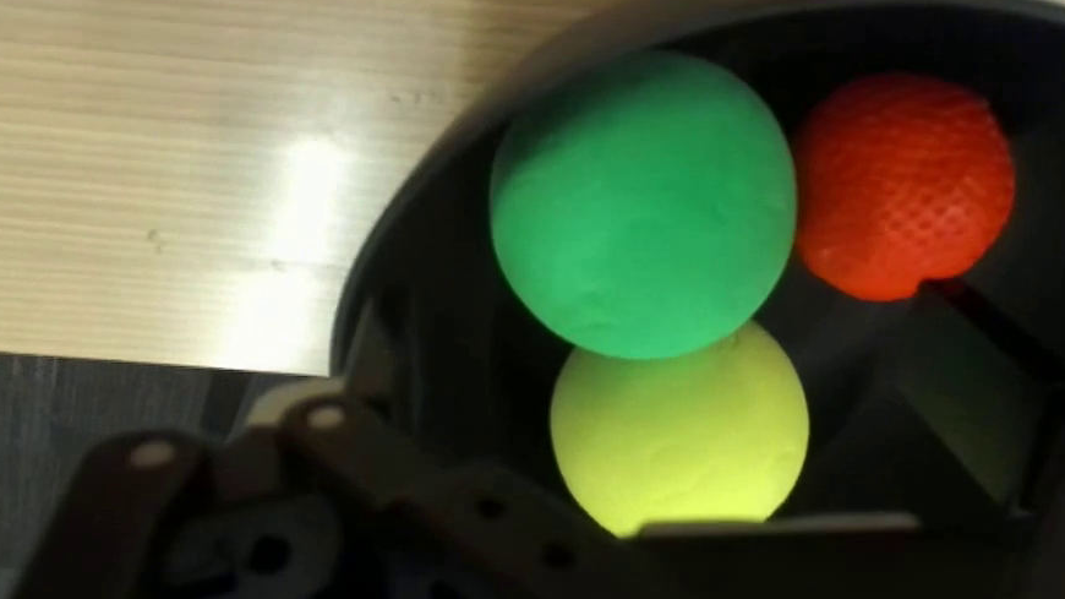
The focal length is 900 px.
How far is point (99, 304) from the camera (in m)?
0.243
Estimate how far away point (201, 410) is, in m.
1.548
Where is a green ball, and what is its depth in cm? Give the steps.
Pixel: (644, 163)
Opposite edges: (504, 274), (787, 146)
Apparent span = √((787 - 504)² + (274 - 146)²) = 311 px
Real span ≈ 5.3 cm
Distance = focal length · real span / apparent span = 900 · 5.3 / 311 = 15.3 cm
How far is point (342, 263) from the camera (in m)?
0.231
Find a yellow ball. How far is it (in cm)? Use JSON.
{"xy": [682, 430], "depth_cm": 18.3}
